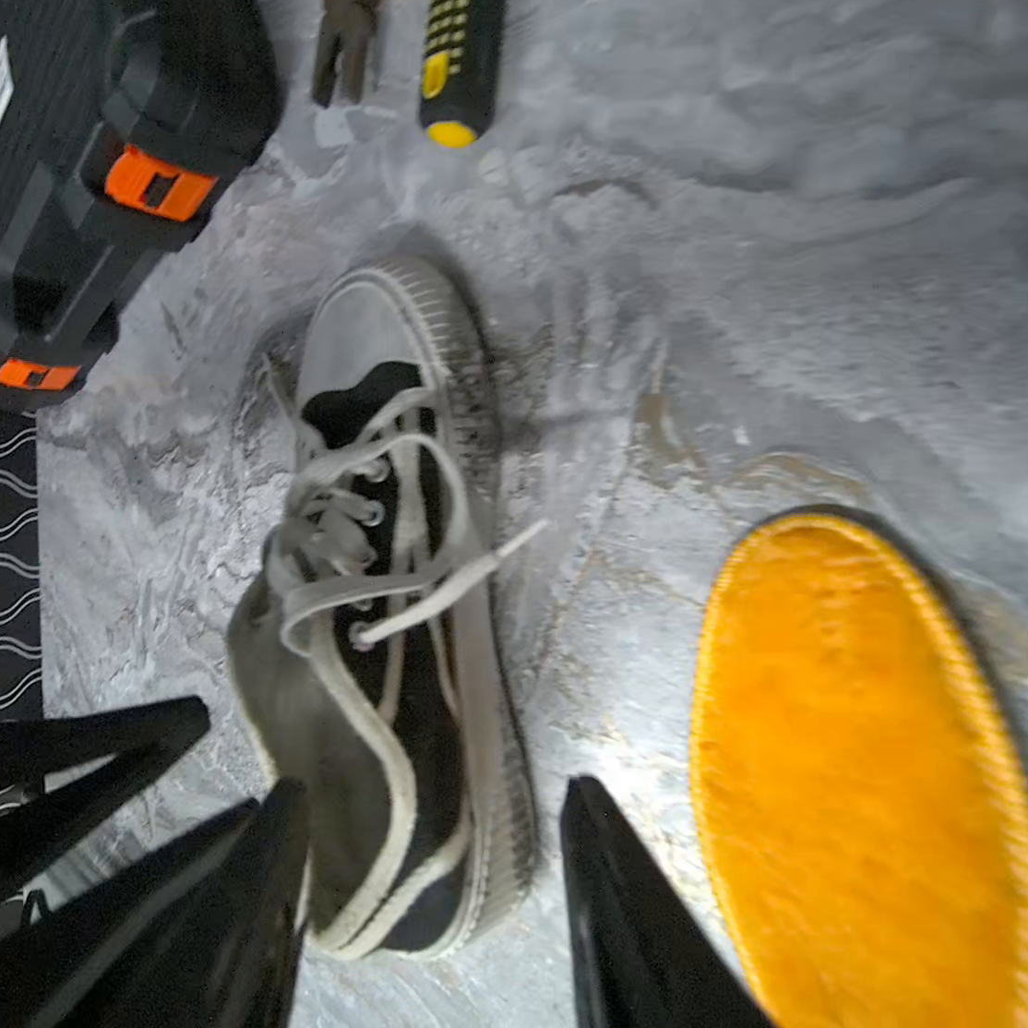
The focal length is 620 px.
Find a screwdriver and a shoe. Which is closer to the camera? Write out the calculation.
Screwdriver: pixel (462, 45), depth ~ 22.4 cm
Shoe: pixel (358, 633), depth ~ 20.2 cm
Depths: 20.2 < 22.4
Closer: shoe
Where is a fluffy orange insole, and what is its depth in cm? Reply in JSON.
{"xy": [863, 799], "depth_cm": 16.4}
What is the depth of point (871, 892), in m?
0.163
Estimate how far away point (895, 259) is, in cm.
16.4
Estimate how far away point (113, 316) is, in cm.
47.6
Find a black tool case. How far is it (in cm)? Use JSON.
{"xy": [112, 95], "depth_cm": 30.2}
